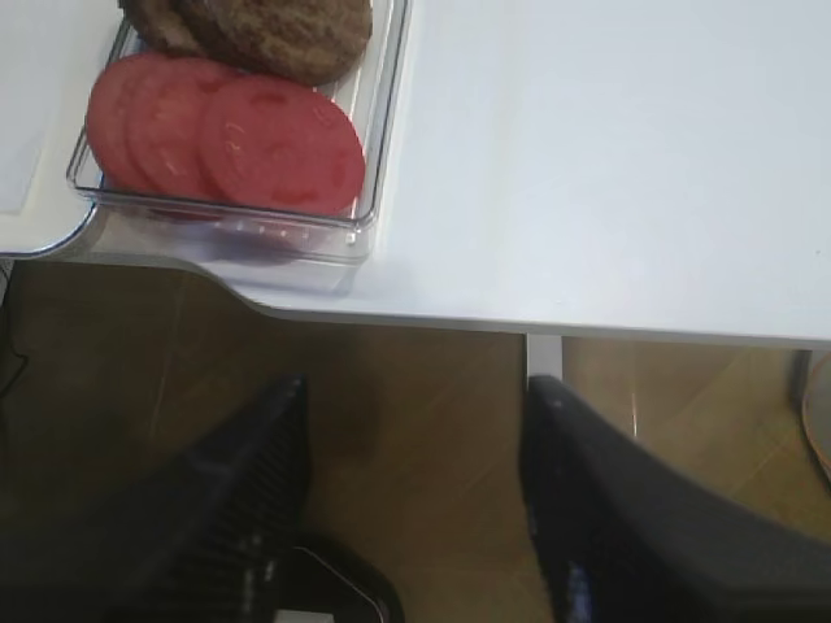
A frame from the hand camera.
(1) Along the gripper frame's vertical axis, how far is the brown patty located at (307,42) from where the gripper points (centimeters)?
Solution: up: 6.7cm
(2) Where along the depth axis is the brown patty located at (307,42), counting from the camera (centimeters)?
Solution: 31.9cm
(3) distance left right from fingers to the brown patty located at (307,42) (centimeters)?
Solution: left: 5.4cm
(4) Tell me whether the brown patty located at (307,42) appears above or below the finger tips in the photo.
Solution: above
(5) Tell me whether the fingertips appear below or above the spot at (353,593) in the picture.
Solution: above
